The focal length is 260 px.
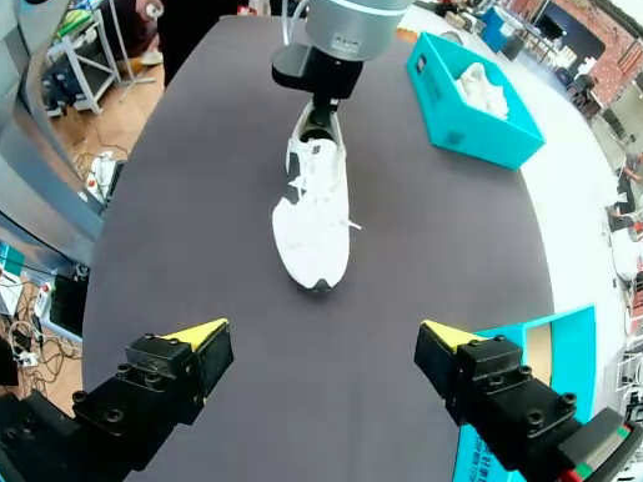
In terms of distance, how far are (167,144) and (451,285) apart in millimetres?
594

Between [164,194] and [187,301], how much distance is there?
0.19m

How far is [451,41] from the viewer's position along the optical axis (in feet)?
1.80

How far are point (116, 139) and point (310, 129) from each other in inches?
65.75

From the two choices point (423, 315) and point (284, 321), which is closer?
point (284, 321)

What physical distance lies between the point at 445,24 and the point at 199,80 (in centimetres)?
458.0

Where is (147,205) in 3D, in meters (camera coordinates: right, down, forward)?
(-0.300, -0.058, 0.379)

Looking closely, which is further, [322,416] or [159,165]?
[159,165]

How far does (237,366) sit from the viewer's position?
0.32 meters

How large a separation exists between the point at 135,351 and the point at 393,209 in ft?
1.45

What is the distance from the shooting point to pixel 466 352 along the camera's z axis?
0.230 feet

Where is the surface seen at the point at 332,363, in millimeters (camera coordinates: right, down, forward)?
(15, 176, 347)

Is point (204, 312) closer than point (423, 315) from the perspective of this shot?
Yes

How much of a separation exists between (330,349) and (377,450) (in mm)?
191

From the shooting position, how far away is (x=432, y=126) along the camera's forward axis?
528mm

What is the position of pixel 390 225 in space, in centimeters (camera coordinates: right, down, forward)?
(11.8, -2.6, 44.0)

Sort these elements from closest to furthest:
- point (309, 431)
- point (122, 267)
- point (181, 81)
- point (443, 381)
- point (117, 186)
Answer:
1. point (443, 381)
2. point (309, 431)
3. point (122, 267)
4. point (117, 186)
5. point (181, 81)

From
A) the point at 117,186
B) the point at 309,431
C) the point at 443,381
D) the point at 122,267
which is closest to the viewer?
the point at 443,381

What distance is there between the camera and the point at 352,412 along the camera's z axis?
12.74 inches

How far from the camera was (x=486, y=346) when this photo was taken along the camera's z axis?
70 mm

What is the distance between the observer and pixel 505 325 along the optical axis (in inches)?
16.04

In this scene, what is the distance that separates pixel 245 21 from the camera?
2.122 ft

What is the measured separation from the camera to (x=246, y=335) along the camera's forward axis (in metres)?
0.34
